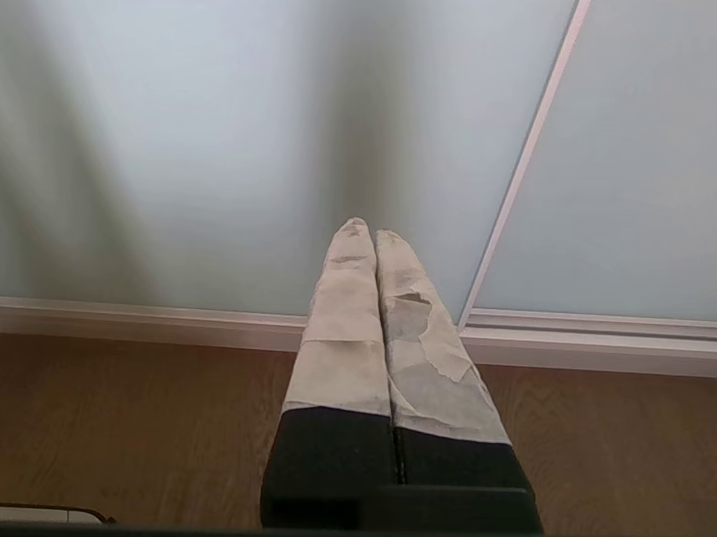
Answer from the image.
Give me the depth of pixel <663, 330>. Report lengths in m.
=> About 0.825 m from the camera.
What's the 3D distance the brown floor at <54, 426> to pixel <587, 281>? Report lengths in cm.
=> Around 81.5 cm, point to point.
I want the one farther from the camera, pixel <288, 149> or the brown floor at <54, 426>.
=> The brown floor at <54, 426> is more distant.
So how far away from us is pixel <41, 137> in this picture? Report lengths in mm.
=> Maybe 560 mm.
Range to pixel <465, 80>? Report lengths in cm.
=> Somewhere near 51.2 cm.
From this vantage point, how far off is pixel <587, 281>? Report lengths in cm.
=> I'd say 73.9 cm.
